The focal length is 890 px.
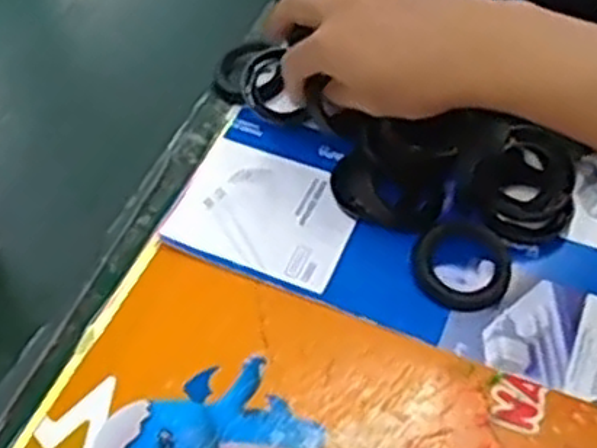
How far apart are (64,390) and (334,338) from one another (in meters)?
0.170

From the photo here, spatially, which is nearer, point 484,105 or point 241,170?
point 484,105

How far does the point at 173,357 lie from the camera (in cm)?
55.1

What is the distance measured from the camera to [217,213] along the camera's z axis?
24.37 inches

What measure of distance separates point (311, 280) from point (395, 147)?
106 millimetres

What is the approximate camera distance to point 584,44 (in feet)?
1.513

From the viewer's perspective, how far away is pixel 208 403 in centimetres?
53.1

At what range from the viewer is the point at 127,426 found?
0.518m

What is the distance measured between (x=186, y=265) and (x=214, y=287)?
27mm

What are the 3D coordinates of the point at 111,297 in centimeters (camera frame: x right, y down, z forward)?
(-12.6, 4.9, 58.3)

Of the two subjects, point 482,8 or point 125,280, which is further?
point 125,280

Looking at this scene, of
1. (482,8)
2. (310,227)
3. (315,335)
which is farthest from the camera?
(310,227)

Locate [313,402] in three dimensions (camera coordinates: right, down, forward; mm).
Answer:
(7, 105, 532)

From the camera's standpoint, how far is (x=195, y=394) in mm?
534

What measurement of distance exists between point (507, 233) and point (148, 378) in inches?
10.14

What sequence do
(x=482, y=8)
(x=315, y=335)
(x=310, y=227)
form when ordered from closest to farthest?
(x=482, y=8), (x=315, y=335), (x=310, y=227)

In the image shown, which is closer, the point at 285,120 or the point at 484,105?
the point at 484,105

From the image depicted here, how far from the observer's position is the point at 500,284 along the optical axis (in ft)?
1.898

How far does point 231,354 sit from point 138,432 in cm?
7.5

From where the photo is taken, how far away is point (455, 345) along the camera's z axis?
22.02 inches

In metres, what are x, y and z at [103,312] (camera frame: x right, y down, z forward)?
(-0.129, 0.058, 0.576)

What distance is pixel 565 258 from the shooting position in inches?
23.77
